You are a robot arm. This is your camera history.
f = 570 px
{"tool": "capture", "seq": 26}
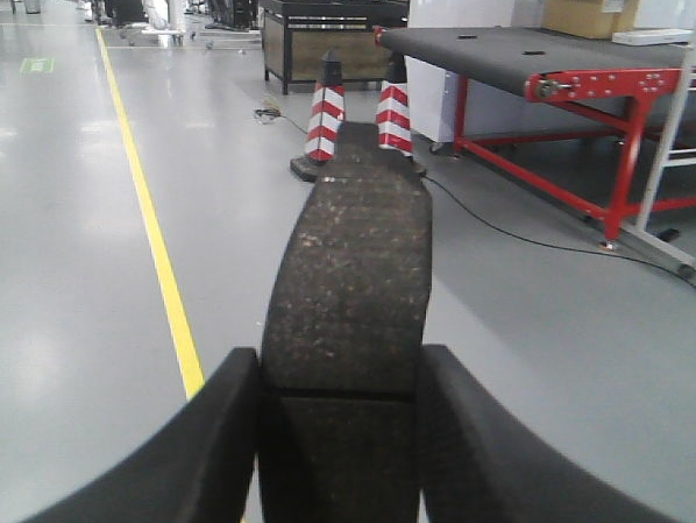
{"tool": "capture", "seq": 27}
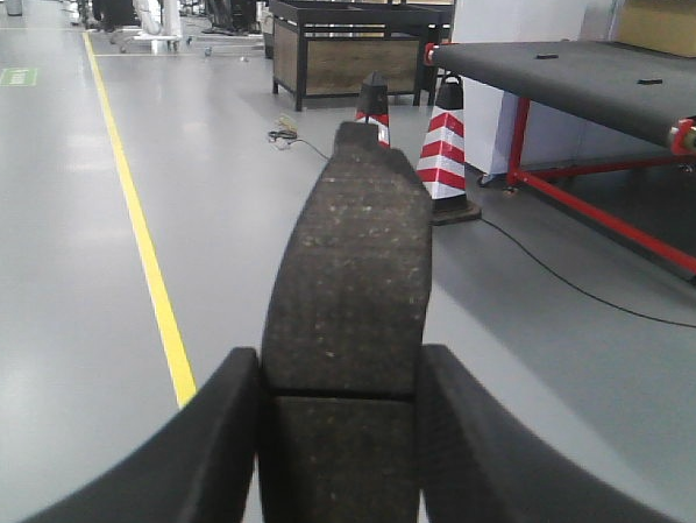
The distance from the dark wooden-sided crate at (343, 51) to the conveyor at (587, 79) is 8.7 feet.
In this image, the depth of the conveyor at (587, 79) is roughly 6.2 feet.
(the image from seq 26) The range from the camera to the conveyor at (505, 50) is 7.9 feet.
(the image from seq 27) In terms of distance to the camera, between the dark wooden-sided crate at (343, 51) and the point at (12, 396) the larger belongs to the dark wooden-sided crate at (343, 51).
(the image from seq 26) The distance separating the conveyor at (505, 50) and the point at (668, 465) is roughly 5.5 feet.
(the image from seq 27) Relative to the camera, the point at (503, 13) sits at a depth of 9.0 feet.
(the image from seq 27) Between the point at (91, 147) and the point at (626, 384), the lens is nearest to the point at (626, 384).
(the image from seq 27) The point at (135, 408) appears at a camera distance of 4.9 feet.
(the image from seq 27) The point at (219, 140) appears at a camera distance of 11.5 feet.
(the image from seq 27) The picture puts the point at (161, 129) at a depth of 12.0 feet.
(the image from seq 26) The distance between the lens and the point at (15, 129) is 11.5 feet.
